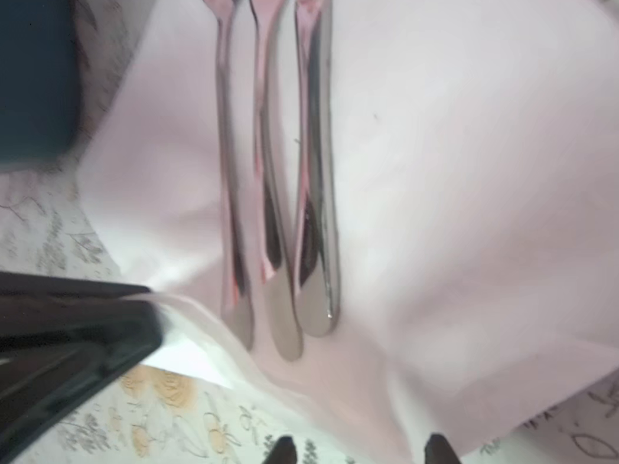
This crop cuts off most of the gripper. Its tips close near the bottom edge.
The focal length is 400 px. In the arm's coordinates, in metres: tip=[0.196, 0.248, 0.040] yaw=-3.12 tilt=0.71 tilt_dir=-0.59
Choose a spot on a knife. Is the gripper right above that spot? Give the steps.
Knife: pixel (315, 254)
Going straight down, the gripper lands at: (409, 412)
Gap right in the image ~ -0.032 m
Gap up in the image ~ 0.042 m
Image right, in the arm's axes = (cos(yaw), sin(yaw)) = (cos(-3.12), sin(-3.12)) = (-1.000, -0.022)
Image up, in the arm's axes = (-sin(yaw), cos(yaw)) = (0.022, -1.000)
Move = gap right * image right + gap up * image up = -0.032 * (-1.000, -0.022) + 0.042 * (0.022, -1.000) = (0.033, -0.041) m
Goal = tip + move = (0.196, 0.248) + (0.033, -0.041) = (0.229, 0.207) m
Distance to move = sqrt(0.033**2 + (-0.041)**2) = 0.053 m
Lined up (within 0.02 m)? 0.053 >= 0.02, so no
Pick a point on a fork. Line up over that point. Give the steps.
Fork: pixel (275, 281)
Going straight down, the gripper lands at: (409, 412)
Gap right in the image ~ -0.051 m
Gap up in the image ~ 0.031 m
Image right, in the arm's axes = (cos(yaw), sin(yaw)) = (cos(-3.12), sin(-3.12)) = (-1.000, -0.022)
Image up, in the arm's axes = (-sin(yaw), cos(yaw)) = (0.022, -1.000)
Move = gap right * image right + gap up * image up = -0.051 * (-1.000, -0.022) + 0.031 * (0.022, -1.000) = (0.052, -0.030) m
Goal = tip + move = (0.196, 0.248) + (0.052, -0.030) = (0.248, 0.218) m
Distance to move = sqrt(0.052**2 + (-0.030)**2) = 0.060 m
Already lined up (within 0.02 m)? 0.060 >= 0.02, so no
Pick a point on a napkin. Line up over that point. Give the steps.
Napkin: pixel (559, 215)
Going straight down, the gripper lands at: (409, 412)
Gap right in the image ~ 0.038 m
Gap up in the image ~ 0.055 m
Image right, in the arm's axes = (cos(yaw), sin(yaw)) = (cos(-3.12), sin(-3.12)) = (-1.000, -0.022)
Image up, in the arm's axes = (-sin(yaw), cos(yaw)) = (0.022, -1.000)
Move = gap right * image right + gap up * image up = 0.038 * (-1.000, -0.022) + 0.055 * (0.022, -1.000) = (-0.037, -0.056) m
Goal = tip + move = (0.196, 0.248) + (-0.037, -0.056) = (0.159, 0.192) m
Distance to move = sqrt((-0.037)**2 + (-0.056)**2) = 0.067 m
Already lined up (within 0.02 m)? 0.067 >= 0.02, so no
